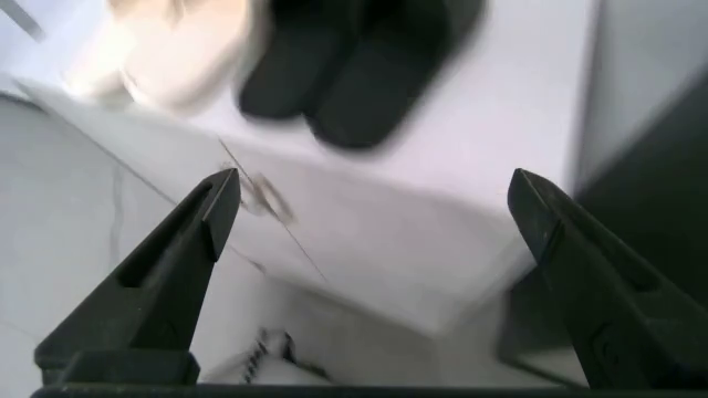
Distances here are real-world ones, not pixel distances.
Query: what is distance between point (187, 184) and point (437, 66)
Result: 0.395 metres
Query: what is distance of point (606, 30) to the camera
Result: 0.452 metres
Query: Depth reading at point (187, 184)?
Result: 0.534 metres
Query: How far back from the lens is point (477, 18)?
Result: 0.365 metres
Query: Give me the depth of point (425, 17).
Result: 0.339 metres
